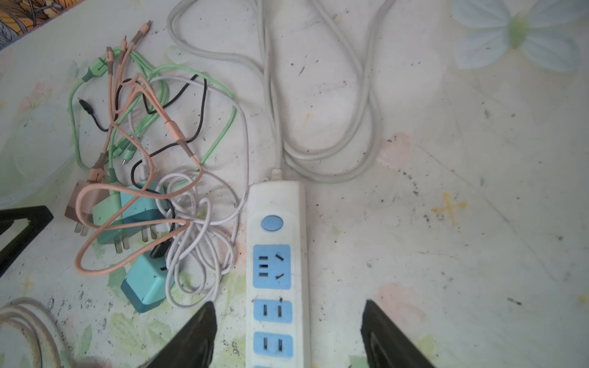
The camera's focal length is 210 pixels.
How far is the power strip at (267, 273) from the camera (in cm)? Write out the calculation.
Real size ≈ 5.5 cm
Edge pixels: (245, 273), (308, 273)
Size in the image = 308 − 245 = 63 px
Distance from the camera = focal length × real size / size in the image = 210 × 5.5 / 63 = 18.3 cm
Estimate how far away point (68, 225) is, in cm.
29.0
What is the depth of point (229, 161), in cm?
23.5
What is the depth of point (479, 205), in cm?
16.7
